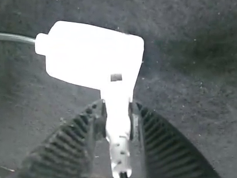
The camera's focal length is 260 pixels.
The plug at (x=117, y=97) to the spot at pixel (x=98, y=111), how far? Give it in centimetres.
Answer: ~1.2 centimetres
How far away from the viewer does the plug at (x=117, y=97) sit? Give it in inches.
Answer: ~5.0 inches
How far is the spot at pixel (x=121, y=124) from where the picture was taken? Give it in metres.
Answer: ~0.124 metres
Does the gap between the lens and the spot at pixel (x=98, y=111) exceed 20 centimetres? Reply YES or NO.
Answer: NO
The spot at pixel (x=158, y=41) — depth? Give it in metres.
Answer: ~0.136 metres
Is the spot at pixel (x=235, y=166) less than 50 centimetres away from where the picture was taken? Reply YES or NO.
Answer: YES
